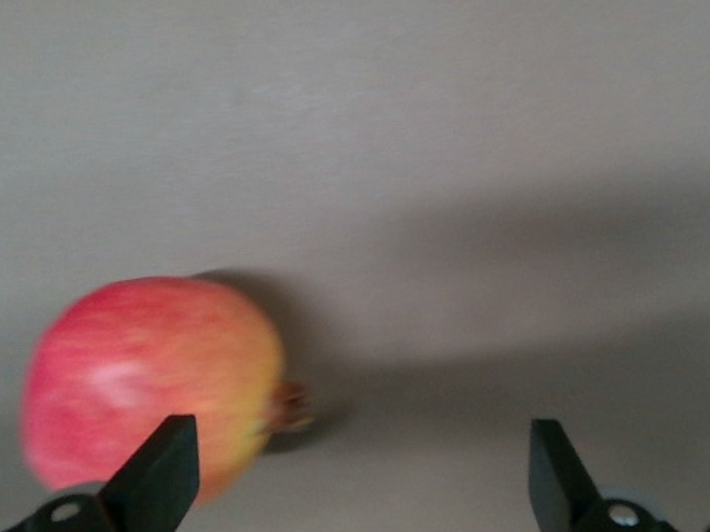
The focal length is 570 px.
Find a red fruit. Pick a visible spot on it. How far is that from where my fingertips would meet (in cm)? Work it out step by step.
Where the fingertips would meet: pixel (368, 432), depth ≈ 16.4 cm
Red fruit: pixel (148, 348), depth ≈ 15.9 cm
Forward = object depth - fingertip depth = 15.9 - 16.4 = -0.5 cm
Right of the fingertips ≈ -6.2 cm
Down from the fingertips ≈ -2.5 cm
Straight-line distance = sqrt(forward^2 + right^2 + down^2) = sqrt((-0.5)^2 + (-6.2)^2 + (-2.5)^2) = 6.7 cm
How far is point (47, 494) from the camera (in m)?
0.244
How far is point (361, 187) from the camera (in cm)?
21.8
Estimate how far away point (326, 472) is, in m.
0.232
